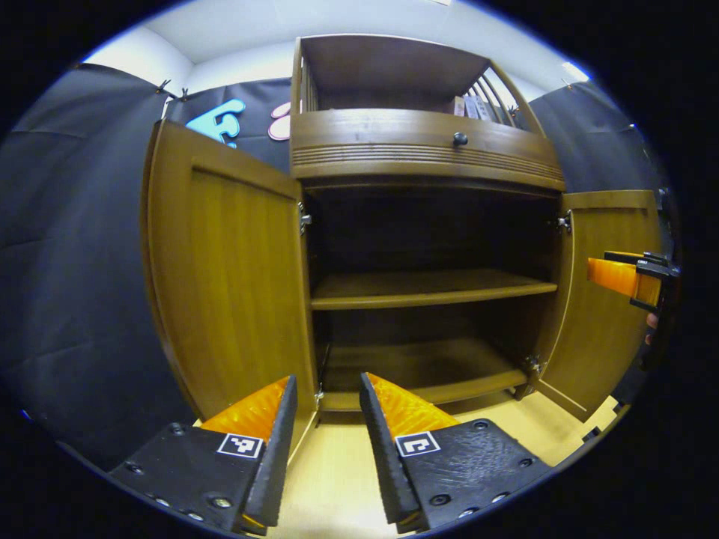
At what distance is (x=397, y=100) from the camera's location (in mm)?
631

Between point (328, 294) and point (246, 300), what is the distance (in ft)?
0.707

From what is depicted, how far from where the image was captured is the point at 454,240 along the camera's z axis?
2.124 ft

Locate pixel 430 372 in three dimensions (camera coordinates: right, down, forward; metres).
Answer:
(0.188, 0.297, 0.545)

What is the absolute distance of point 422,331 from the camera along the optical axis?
71.7cm

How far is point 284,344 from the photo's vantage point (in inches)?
11.38

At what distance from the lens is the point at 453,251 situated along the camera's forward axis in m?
0.655

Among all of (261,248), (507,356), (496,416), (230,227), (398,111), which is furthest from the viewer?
(507,356)

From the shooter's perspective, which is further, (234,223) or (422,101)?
(422,101)

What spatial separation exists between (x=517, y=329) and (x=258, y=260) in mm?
657

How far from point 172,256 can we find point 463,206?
0.681 meters

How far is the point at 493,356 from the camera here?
0.577 m

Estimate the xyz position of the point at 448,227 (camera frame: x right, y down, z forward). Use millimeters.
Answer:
(253, -133, 638)

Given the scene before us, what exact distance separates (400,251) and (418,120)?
0.405 meters

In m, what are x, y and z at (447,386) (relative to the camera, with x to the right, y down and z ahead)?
(0.215, 0.309, 0.476)

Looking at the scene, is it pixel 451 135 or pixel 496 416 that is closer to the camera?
pixel 451 135

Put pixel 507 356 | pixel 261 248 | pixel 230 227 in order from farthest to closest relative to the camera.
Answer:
pixel 507 356, pixel 261 248, pixel 230 227

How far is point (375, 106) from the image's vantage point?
25.28 inches

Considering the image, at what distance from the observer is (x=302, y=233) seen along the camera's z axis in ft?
1.137

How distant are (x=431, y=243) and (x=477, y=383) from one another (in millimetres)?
439

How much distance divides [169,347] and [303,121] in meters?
0.384

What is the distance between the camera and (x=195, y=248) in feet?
0.454

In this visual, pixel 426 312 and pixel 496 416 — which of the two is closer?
pixel 496 416
